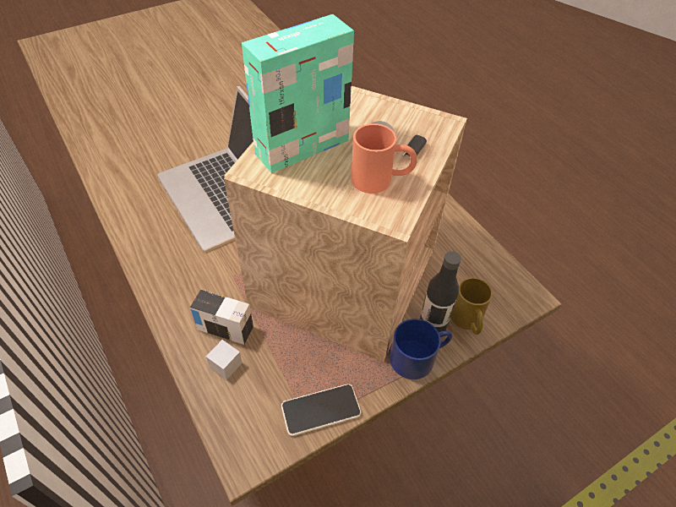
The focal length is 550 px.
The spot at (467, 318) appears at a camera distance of 114 centimeters.
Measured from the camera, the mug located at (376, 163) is 83 centimeters away.
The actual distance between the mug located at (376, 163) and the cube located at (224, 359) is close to 50 centimeters.
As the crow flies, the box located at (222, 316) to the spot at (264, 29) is 123 centimeters.
